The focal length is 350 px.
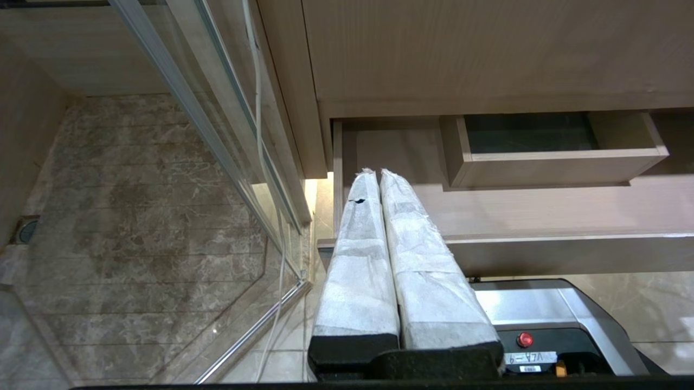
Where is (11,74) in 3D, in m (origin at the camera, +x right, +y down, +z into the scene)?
(-0.958, -0.363, 0.992)

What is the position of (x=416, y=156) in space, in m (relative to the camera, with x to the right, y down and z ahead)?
(0.173, -0.107, 0.840)

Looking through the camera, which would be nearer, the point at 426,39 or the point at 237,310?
the point at 426,39

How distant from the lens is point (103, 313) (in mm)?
890

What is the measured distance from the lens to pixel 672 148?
848mm

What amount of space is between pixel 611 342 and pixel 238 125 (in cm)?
78.0

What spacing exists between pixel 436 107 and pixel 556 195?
0.387 m

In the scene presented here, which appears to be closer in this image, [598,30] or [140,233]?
[598,30]

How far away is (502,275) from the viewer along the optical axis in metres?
0.750

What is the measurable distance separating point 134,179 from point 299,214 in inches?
21.53

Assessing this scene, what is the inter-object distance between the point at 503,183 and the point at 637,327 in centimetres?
57.9

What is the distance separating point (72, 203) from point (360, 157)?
876 mm

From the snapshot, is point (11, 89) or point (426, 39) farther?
point (11, 89)

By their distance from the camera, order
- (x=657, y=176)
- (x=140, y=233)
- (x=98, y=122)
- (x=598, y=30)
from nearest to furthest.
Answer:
(x=598, y=30) < (x=657, y=176) < (x=140, y=233) < (x=98, y=122)

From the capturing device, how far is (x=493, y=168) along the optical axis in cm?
74.4

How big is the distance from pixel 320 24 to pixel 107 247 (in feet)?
2.879

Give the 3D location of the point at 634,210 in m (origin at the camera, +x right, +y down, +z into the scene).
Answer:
(0.666, 0.023, 0.787)

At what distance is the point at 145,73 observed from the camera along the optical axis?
1046 mm

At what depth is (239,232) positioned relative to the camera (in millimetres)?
992

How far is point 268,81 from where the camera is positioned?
507 millimetres

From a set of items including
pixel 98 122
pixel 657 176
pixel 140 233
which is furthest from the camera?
pixel 98 122

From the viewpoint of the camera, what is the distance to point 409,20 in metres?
0.483

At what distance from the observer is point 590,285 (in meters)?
0.956
